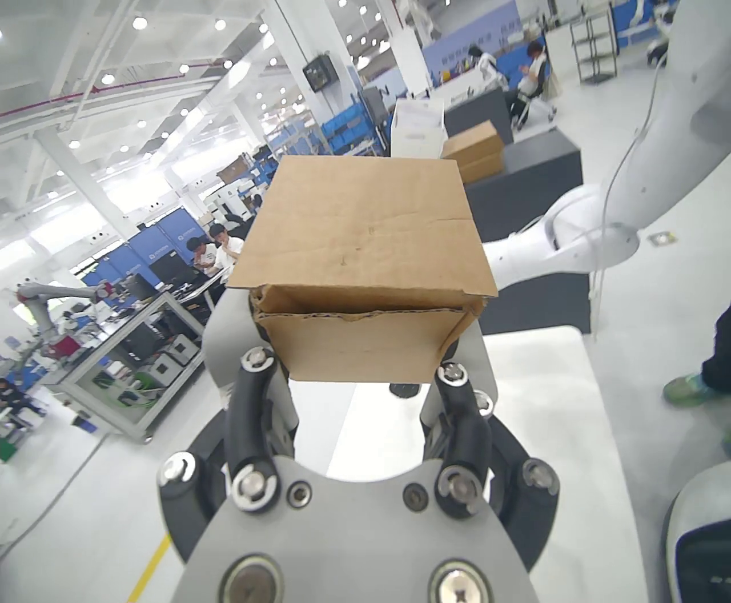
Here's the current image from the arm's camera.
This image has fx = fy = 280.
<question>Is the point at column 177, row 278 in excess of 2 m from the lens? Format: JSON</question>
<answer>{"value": true}</answer>
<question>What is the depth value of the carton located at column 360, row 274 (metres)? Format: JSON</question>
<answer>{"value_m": 0.08}</answer>
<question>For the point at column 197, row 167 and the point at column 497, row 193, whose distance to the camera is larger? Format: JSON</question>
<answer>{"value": "point at column 197, row 167"}</answer>
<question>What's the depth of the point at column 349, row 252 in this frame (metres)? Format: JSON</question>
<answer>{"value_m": 0.09}</answer>
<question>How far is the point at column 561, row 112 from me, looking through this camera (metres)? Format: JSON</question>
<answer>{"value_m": 3.99}</answer>
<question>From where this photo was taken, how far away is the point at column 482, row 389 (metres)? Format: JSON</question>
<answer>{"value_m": 0.09}</answer>
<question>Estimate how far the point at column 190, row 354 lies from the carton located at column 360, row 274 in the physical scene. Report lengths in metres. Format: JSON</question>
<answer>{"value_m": 3.52}</answer>
